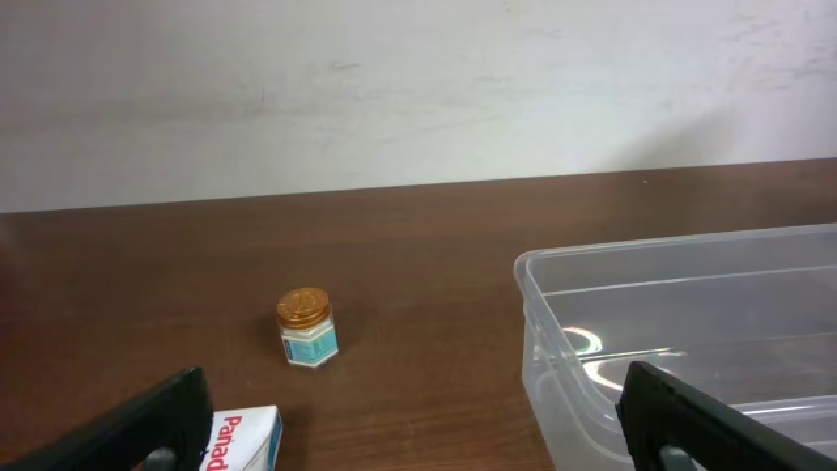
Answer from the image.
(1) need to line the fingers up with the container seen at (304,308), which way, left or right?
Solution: Left.
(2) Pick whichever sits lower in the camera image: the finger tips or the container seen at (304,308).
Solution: The finger tips.
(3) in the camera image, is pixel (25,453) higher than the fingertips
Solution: No.
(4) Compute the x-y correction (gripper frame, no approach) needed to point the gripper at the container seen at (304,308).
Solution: 3.3 inches to the left, then 4.3 inches down.
